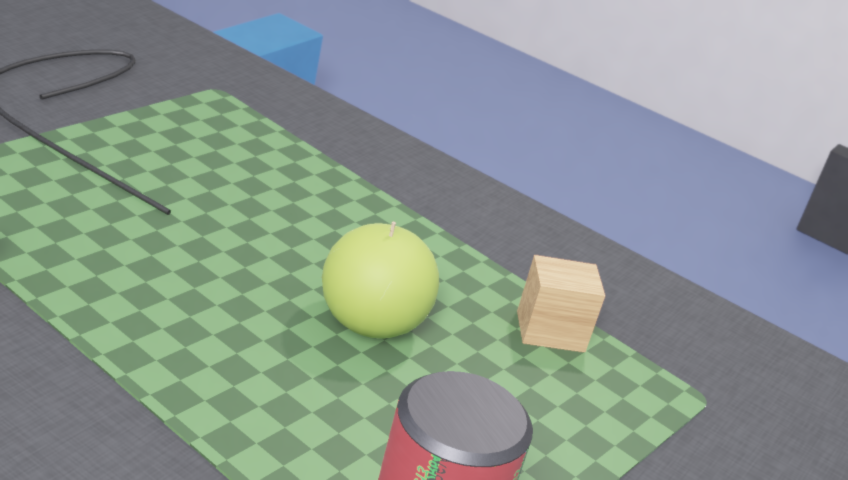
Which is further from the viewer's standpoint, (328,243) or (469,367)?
(328,243)

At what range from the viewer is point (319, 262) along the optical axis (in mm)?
862

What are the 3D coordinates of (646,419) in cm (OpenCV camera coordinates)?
(14.7, 11.9, 78.7)

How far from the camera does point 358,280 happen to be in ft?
2.48

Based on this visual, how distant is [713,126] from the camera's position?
10.394 ft

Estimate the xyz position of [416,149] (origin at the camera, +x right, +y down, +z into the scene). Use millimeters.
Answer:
(-7, -80, 1046)

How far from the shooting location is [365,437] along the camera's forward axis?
715 millimetres

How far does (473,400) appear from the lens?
0.57 meters

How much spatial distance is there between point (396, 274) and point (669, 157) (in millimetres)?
2362

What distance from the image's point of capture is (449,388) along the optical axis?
574 mm

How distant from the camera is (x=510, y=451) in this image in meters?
0.55

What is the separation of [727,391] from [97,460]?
1.421ft

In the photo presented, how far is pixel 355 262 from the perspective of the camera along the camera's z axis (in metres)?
0.76

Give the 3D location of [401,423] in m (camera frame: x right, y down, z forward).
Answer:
(-0.010, 0.085, 0.552)

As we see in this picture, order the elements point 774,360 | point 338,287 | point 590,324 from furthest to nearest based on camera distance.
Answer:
point 774,360 → point 590,324 → point 338,287

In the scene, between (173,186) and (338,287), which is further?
(173,186)

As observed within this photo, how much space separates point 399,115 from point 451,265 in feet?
6.67

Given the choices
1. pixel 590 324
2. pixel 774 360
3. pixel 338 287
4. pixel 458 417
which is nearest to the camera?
pixel 458 417

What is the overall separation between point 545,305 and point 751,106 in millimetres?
2435

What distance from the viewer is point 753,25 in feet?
9.89

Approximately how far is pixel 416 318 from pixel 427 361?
3.4 centimetres

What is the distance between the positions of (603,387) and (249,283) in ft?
0.83

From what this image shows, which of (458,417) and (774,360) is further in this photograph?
(774,360)
